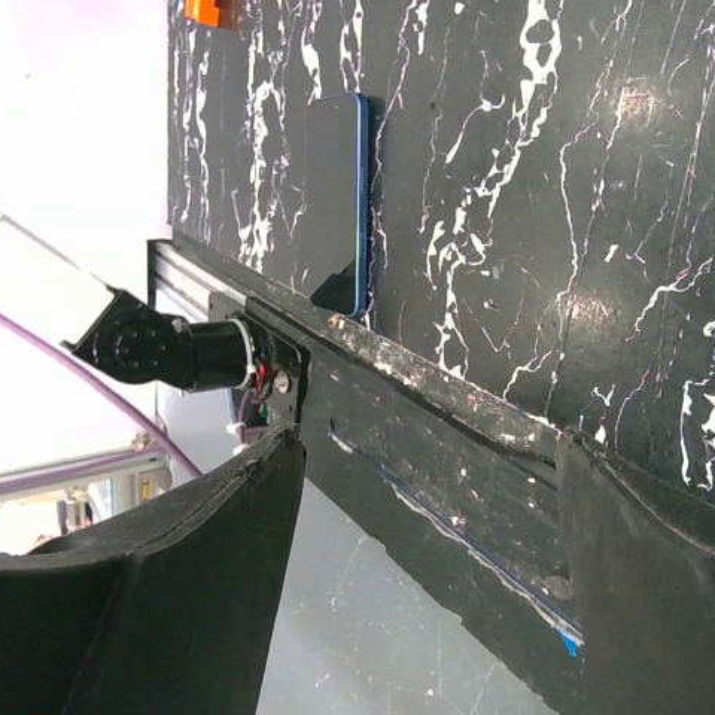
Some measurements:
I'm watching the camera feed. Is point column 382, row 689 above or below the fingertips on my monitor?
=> Point column 382, row 689 appears below the fingertips in the picture.
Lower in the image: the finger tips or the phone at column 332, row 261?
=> The finger tips are lower in the image.
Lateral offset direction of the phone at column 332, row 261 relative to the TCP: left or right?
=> Easy: left.
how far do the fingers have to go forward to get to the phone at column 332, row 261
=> Close to 24.7 centimeters.
